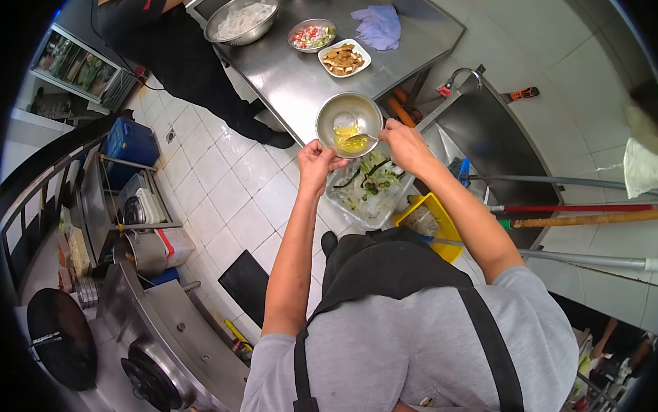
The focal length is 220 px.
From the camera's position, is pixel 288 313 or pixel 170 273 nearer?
pixel 288 313

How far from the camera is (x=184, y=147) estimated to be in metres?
1.499

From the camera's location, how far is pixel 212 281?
1439 mm

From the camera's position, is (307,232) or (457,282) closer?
(457,282)

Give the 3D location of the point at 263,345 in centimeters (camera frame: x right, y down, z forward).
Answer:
(-10.9, 22.1, 29.6)

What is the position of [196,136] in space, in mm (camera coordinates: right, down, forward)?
(-1067, -548, 1492)

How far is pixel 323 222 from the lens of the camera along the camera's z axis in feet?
4.601

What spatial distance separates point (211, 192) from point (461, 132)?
165.6cm

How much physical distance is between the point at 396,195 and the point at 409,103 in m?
0.533

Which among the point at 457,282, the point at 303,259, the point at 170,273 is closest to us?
the point at 457,282

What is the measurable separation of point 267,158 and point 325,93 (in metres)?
0.896

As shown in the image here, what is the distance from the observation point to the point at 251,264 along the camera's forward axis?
1440mm

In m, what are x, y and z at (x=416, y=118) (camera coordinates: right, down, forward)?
(0.504, -0.514, 1.157)

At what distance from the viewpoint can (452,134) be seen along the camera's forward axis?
100.3 cm

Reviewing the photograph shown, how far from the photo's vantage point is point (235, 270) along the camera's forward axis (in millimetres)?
1463

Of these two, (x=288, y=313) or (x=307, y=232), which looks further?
(x=307, y=232)

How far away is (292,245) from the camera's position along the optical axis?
432 millimetres

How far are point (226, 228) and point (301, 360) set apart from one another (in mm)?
1426

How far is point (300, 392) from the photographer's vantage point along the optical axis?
178 mm

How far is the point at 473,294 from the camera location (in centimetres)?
22.7

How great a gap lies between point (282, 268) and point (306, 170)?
20.2 centimetres

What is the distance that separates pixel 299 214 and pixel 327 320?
0.233 m

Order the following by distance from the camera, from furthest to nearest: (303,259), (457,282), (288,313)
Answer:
(303,259), (288,313), (457,282)
